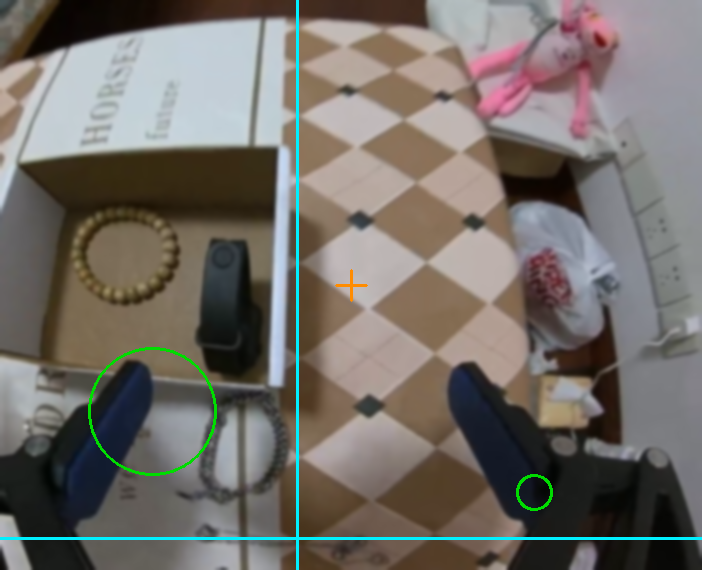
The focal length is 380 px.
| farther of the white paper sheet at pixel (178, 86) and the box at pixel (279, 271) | white paper sheet |
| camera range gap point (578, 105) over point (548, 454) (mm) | 534 |
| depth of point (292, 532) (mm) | 194 |
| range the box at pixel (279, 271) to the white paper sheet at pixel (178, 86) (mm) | 225 |
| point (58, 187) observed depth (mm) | 193 |
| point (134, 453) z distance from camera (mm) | 192 |
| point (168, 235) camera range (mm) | 226 |
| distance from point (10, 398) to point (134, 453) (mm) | 110 |
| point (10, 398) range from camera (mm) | 182 |
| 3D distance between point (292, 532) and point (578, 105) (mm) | 819 |
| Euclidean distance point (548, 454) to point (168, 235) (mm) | 235 |
